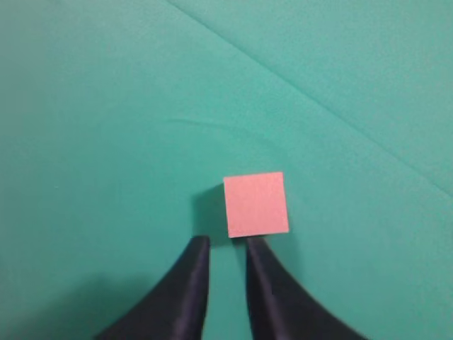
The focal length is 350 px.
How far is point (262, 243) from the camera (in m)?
0.109
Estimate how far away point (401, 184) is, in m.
0.220
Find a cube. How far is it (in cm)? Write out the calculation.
Position in the image: (255, 198)
Edges: (226, 207), (285, 202)
Size in pixels = sqrt((285 - 226)^2 + (207 - 202)^2) = 59 px
Real size: about 3.0 cm
Depth = focal length * real size / size in pixels = 350 * 3.0 / 59 = 17.8 cm
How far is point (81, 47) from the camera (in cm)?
23.7
